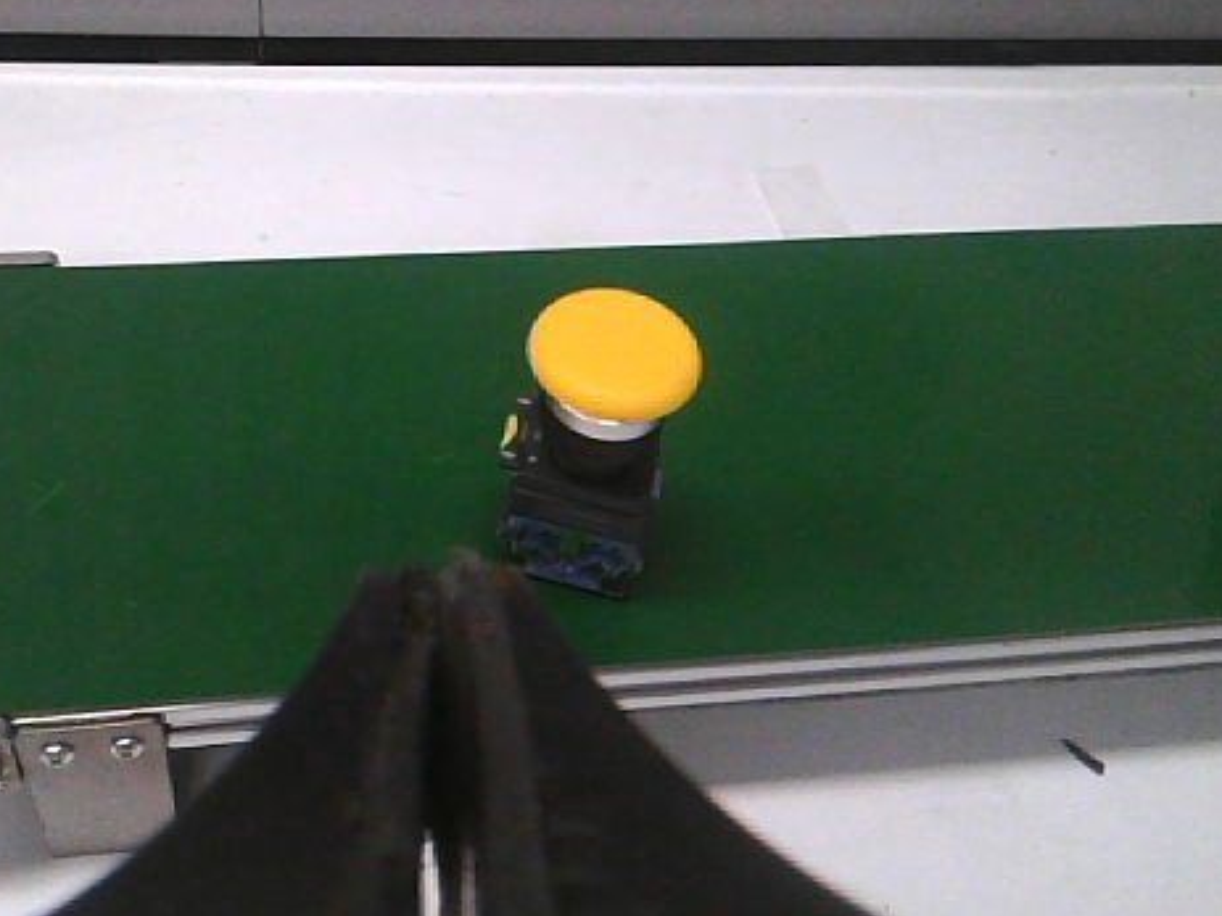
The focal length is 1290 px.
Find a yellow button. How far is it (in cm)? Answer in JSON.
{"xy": [611, 349], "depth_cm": 29.2}
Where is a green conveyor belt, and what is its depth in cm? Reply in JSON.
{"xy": [30, 492], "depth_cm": 33.6}
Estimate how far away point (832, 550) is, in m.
0.341
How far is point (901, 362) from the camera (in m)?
0.391
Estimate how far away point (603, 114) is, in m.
0.580
